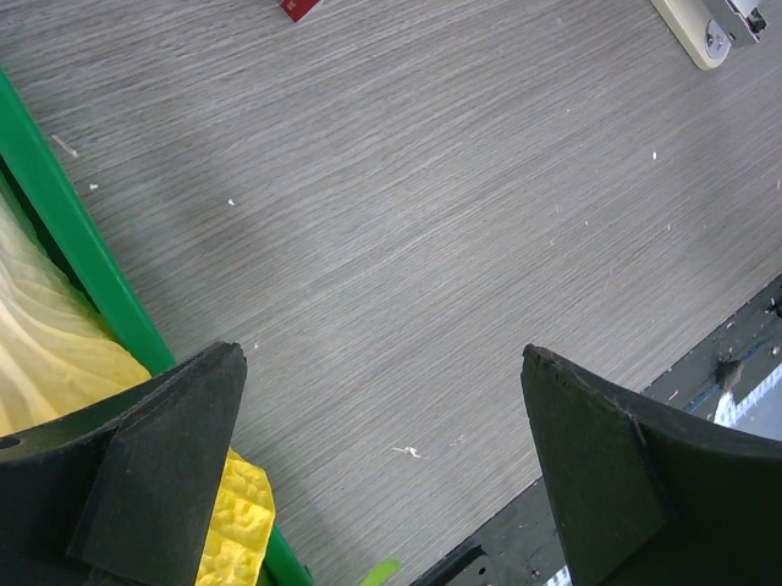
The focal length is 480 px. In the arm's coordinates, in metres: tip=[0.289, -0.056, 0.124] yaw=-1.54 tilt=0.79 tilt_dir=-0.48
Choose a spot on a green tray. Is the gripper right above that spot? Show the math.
Green tray: pixel (31, 171)
Where the gripper would land: (287, 290)
Offset right in the picture ≈ -0.091 m
Offset up in the picture ≈ 0.056 m
Picture right, in the arm's axes = (cos(yaw), sin(yaw)) = (cos(-1.54), sin(-1.54)) = (0.031, -1.000)
Picture up, in the arm's axes = (-sin(yaw), cos(yaw)) = (1.000, 0.031)
Move = offset right * picture right + offset up * picture up = -0.091 * (0.031, -1.000) + 0.056 * (1.000, 0.031) = (0.053, 0.093) m
Target = tip + move = (0.289, -0.056) + (0.053, 0.093) = (0.342, 0.037) m
Length of the move = sqrt(0.053^2 + 0.093^2) = 0.107 m
Lined up (within 0.02 m)? 0.107 >= 0.02, so no
